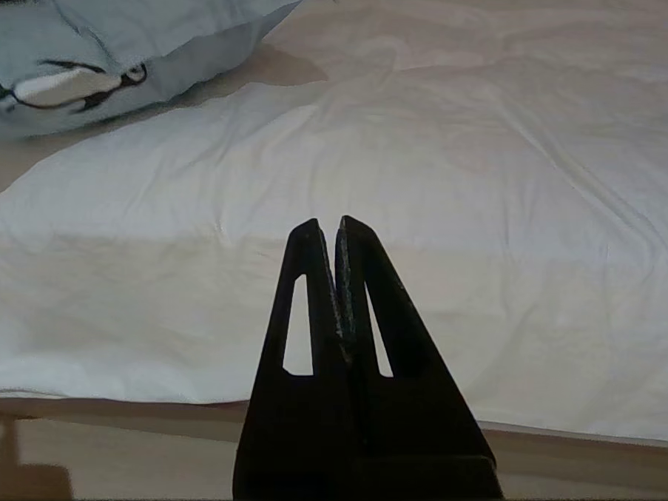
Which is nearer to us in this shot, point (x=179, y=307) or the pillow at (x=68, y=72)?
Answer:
the pillow at (x=68, y=72)
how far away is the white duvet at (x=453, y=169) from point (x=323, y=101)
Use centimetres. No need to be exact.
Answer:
around 15 centimetres
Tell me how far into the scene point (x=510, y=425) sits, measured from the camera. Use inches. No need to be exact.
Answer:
around 19 inches
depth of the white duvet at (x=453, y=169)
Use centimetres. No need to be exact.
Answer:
around 41 centimetres
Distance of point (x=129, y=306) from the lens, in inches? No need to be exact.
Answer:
around 17 inches
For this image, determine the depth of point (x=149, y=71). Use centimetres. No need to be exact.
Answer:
around 38 centimetres
